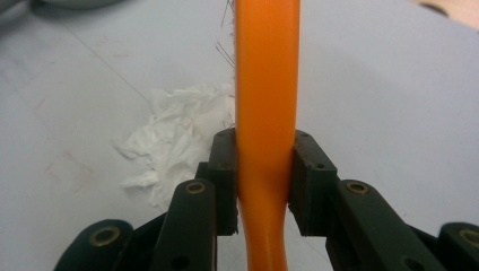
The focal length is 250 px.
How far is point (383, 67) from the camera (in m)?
0.257
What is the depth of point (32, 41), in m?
0.306
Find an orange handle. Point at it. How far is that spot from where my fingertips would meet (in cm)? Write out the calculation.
Where the fingertips would meet: at (258, 149), depth ≈ 11.2 cm
Orange handle: at (267, 17), depth ≈ 7.9 cm
Forward = object depth - fingertip depth = 7.9 - 11.2 = -3.3 cm
Right of the fingertips ≈ 0.0 cm
Down from the fingertips ≈ -4.4 cm
Distance = √(forward² + right² + down²) = √((-3.3)² + 0.0² + (-4.4)²) = 5.5 cm
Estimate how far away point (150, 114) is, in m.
0.253
